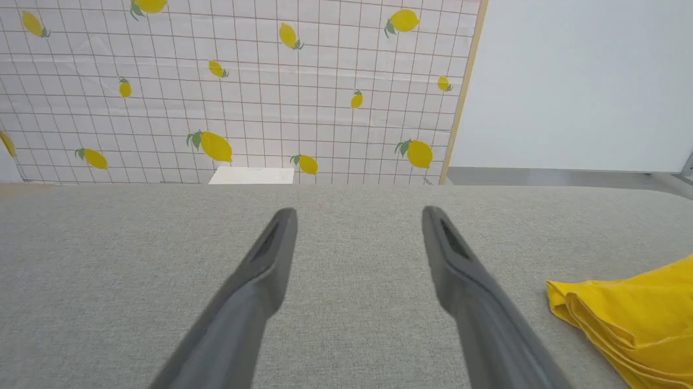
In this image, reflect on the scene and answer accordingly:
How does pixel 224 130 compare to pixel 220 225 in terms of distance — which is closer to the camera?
pixel 220 225

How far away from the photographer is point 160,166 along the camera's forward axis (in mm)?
915

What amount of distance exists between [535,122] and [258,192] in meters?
1.106

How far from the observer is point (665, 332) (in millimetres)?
227

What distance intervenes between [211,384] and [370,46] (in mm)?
850

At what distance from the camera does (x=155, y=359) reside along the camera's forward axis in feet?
0.683

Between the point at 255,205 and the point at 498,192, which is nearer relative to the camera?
the point at 255,205

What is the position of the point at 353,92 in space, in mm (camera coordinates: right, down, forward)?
(18, -275, 853)

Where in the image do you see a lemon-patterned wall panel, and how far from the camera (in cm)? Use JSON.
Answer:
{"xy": [211, 76], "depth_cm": 80.0}

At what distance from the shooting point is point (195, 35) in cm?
75.0

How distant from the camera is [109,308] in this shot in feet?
0.784

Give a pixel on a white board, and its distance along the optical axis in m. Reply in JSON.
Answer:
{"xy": [604, 68], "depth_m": 1.053}

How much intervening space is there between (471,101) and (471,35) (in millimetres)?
300

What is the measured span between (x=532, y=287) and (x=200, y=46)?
83.3 cm

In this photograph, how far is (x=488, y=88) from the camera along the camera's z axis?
3.458 ft

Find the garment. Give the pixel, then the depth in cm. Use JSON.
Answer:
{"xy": [677, 325], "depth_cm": 22.6}

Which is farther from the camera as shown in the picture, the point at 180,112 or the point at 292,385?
the point at 180,112

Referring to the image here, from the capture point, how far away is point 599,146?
121.2cm

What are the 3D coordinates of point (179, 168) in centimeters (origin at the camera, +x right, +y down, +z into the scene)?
(-48.6, -7.6, 92.4)

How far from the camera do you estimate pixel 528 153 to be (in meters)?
1.199
